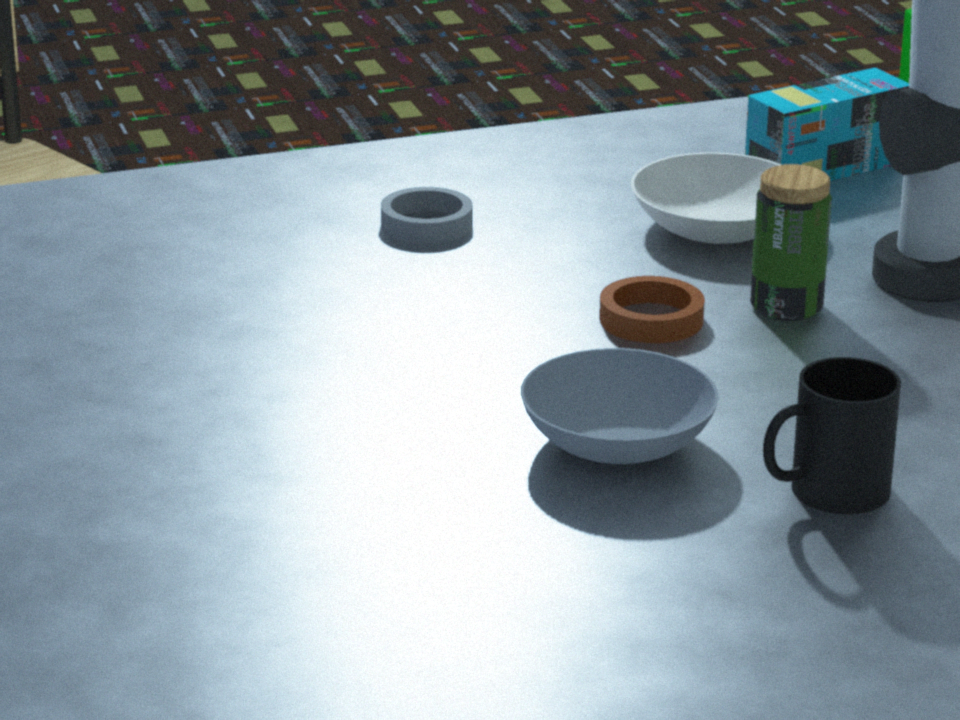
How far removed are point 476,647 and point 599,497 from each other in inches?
9.85

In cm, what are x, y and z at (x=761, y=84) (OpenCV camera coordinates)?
(63.7, -62.3, 549.8)

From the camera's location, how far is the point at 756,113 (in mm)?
2641

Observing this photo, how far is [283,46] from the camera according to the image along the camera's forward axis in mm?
5708

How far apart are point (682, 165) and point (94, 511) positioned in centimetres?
86.2

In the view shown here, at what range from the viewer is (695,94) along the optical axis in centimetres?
543.9

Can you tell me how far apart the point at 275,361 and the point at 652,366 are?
1.173 ft

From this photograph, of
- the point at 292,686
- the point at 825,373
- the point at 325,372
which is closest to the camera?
the point at 292,686

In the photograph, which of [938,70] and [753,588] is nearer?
[753,588]

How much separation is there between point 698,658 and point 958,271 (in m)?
0.700

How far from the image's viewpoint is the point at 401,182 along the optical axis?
2662mm

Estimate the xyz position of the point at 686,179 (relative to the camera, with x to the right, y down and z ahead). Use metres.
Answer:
(0.222, -0.194, 2.609)

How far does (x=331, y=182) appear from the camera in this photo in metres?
2.661

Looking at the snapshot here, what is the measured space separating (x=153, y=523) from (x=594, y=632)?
0.392 m

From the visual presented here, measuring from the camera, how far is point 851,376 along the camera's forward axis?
6.760 feet

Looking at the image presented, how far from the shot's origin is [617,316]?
2.316m

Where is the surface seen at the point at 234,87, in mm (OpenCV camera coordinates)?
(-552, -612, 5464)

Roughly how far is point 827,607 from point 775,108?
0.849 meters

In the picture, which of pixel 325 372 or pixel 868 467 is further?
pixel 325 372

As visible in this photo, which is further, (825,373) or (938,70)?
(938,70)

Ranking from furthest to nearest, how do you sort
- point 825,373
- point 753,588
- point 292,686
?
point 825,373, point 753,588, point 292,686

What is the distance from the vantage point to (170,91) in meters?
5.439

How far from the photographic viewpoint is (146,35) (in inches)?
227.26
